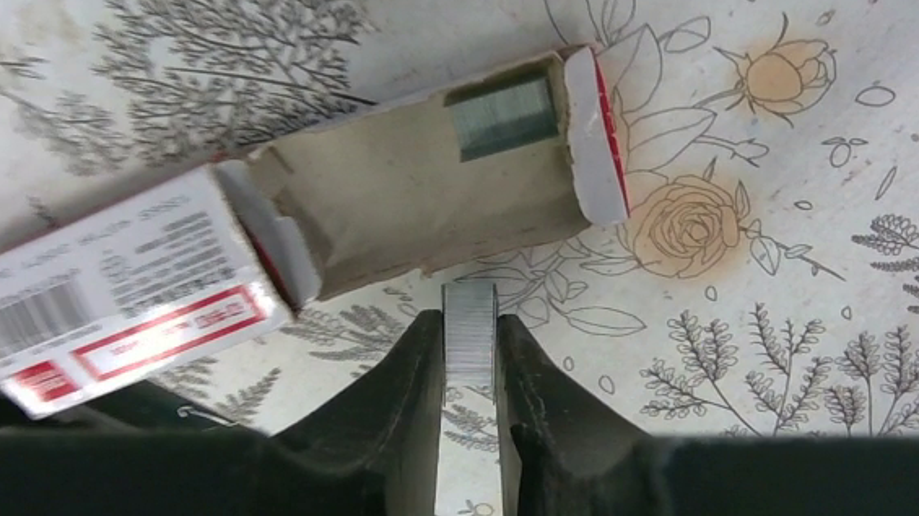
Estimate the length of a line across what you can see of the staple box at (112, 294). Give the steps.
True size ≈ 3.7 cm
Endpoints: (80, 220), (148, 377)
Size in the image = sqrt((148 - 80)^2 + (377 - 220)^2) = 171 px
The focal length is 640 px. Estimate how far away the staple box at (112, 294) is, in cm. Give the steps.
Depth = focal length * true size / size in the image = 640 * 3.7 / 171 = 13.8 cm
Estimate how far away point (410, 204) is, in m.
0.146
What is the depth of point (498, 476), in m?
0.187
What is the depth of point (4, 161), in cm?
13.8
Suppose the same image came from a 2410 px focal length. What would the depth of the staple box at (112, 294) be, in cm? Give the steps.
Depth = focal length * true size / size in the image = 2410 * 3.7 / 171 = 52.1 cm
